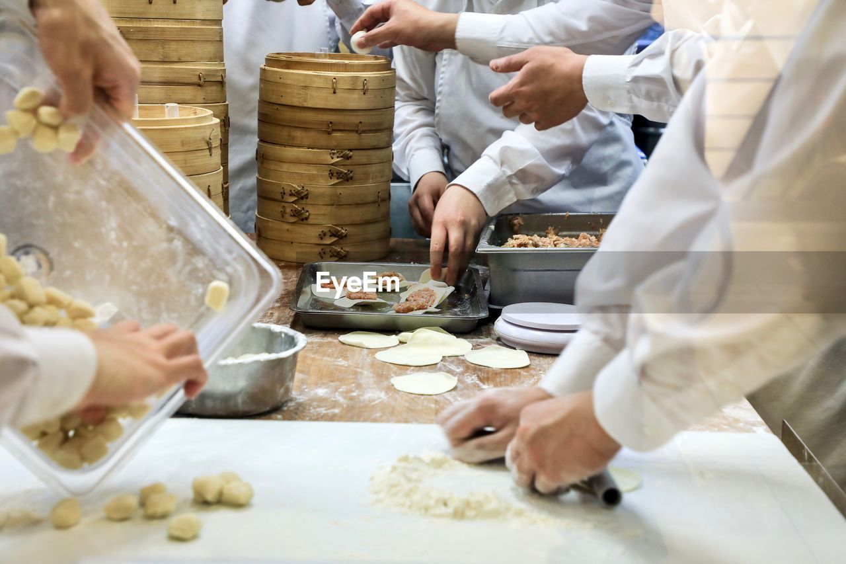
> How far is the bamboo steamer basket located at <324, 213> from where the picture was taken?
2.41 metres
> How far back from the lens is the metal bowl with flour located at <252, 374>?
1.75 metres
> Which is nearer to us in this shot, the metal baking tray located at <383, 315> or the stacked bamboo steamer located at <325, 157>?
the metal baking tray
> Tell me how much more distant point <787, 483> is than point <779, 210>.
0.23 metres
